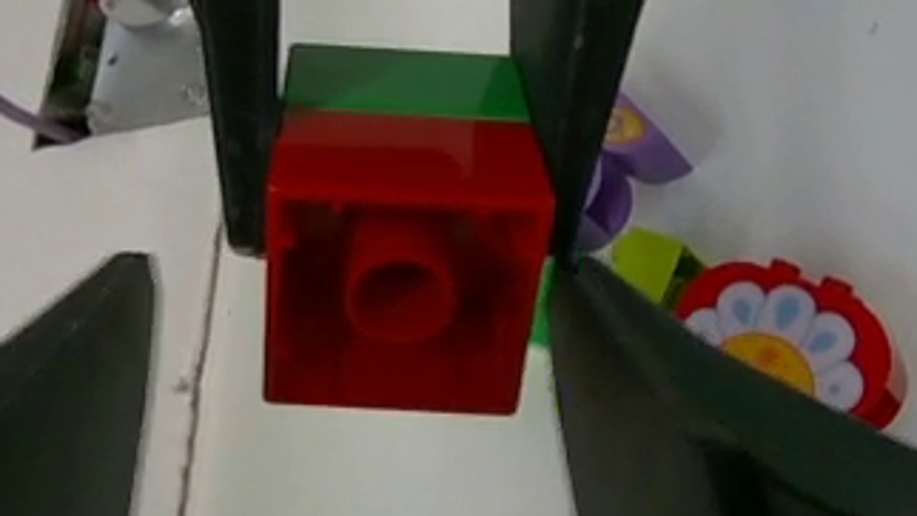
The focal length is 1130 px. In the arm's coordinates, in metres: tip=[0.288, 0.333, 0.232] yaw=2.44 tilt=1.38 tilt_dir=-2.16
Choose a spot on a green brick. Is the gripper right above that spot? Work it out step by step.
Green brick: pixel (328, 78)
Going straight down, the gripper lands at: (349, 284)
Offset right in the picture ≈ 0.005 m
Offset up in the picture ≈ 0.024 m
Picture right, in the arm's axes = (cos(yaw), sin(yaw)) = (cos(2.44), sin(2.44)) = (-0.764, 0.645)
Picture up, in the arm's axes = (-sin(yaw), cos(yaw)) = (-0.645, -0.764)
Move = offset right * picture right + offset up * picture up = 0.005 * (-0.764, 0.645) + 0.024 * (-0.645, -0.764) = (-0.019, -0.015) m
Goal = tip + move = (0.288, 0.333) + (-0.019, -0.015) = (0.269, 0.318) m
Length of the move = sqrt((-0.019)^2 + (-0.015)^2) = 0.024 m
Lined up (within 0.02 m)? 0.024 >= 0.02, so no
